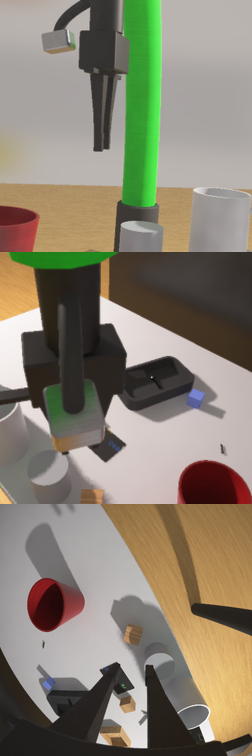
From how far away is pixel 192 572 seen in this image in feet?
2.679

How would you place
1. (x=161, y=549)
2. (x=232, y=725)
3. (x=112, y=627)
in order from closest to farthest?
1. (x=112, y=627)
2. (x=161, y=549)
3. (x=232, y=725)

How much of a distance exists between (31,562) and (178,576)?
0.857 meters

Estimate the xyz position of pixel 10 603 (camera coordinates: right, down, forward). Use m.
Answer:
(-0.379, -0.085, 0.324)

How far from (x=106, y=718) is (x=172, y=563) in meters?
0.953

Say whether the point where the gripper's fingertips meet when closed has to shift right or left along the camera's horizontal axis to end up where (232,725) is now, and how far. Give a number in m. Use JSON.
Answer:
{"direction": "right", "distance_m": 1.377}

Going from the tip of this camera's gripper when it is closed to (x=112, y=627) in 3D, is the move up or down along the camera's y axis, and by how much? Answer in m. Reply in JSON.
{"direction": "up", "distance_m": 0.045}

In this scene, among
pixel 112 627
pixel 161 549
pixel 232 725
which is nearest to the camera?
pixel 112 627

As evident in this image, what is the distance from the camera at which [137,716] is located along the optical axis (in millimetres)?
351

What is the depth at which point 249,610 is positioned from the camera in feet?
1.042

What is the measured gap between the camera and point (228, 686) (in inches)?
38.18

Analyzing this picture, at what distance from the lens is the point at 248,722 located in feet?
3.490

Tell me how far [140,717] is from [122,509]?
127.2 centimetres

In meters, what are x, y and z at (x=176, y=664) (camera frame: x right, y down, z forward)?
(0.118, 0.082, 0.299)

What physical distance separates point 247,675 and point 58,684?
1562 mm

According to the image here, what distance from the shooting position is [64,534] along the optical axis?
0.856 ft

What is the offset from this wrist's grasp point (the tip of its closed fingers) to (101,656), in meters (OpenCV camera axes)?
(-0.064, 0.025, 0.183)

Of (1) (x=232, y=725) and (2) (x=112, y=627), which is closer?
(2) (x=112, y=627)

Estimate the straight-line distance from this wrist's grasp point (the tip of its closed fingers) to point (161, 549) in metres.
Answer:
0.933

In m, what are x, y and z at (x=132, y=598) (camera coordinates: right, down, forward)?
(0.012, -0.065, 0.278)

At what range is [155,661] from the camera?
9.35 inches

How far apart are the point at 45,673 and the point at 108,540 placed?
1.335ft

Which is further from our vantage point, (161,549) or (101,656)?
(161,549)

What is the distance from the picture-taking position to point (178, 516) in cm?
72.2

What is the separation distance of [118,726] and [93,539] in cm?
53.7

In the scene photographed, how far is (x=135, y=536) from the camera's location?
80.9cm
